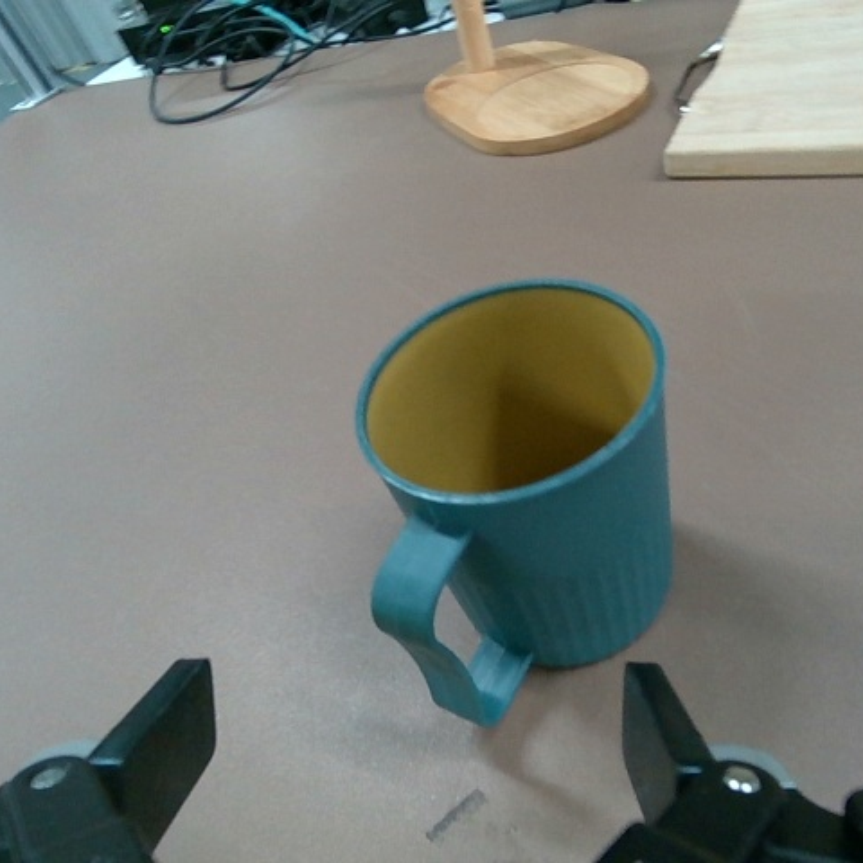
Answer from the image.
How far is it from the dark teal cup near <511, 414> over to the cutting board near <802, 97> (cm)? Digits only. 31.5
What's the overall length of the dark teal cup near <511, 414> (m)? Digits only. 0.121
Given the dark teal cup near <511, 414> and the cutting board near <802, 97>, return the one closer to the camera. dark teal cup
